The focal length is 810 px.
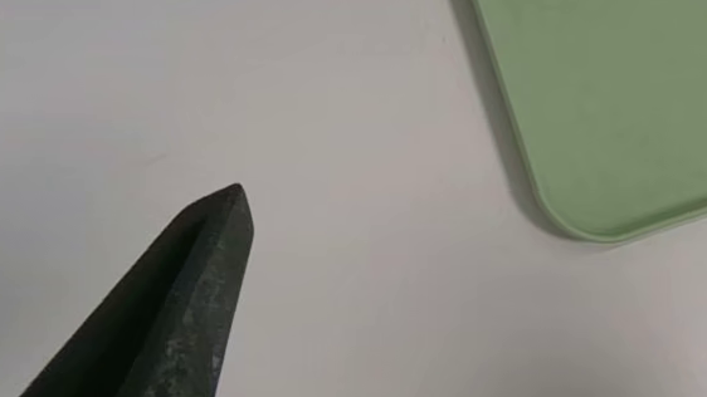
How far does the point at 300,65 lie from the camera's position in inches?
14.51

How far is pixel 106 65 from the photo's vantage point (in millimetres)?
361

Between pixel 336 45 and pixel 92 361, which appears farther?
pixel 336 45

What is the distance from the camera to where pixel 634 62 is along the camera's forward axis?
381mm

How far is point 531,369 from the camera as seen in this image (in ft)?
1.173

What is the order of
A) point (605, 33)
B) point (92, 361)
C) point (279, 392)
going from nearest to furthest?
point (92, 361), point (279, 392), point (605, 33)

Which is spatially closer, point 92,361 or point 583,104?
point 92,361

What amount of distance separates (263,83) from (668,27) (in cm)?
19.7

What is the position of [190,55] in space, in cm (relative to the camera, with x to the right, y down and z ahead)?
(-6.8, -6.1, 36.5)

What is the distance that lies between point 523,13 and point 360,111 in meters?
0.091

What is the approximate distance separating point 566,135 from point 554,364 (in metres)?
0.107

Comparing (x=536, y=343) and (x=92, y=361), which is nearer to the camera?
(x=92, y=361)

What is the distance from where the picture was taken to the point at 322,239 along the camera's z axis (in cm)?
35.9

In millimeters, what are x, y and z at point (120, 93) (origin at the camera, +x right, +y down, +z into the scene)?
(-95, -43, 360)

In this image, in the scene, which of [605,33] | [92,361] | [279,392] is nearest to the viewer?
[92,361]

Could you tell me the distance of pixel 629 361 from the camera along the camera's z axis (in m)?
0.362

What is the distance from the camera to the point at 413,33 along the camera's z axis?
375mm

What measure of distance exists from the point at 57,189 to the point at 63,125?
1.05 inches

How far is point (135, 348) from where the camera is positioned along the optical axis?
0.094m

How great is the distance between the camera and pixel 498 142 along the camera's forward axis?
0.371 meters

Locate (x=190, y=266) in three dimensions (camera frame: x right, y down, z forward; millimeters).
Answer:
(-20, 9, 106)

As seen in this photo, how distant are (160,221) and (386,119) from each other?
10.6 cm

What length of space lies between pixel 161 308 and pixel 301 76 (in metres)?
0.277
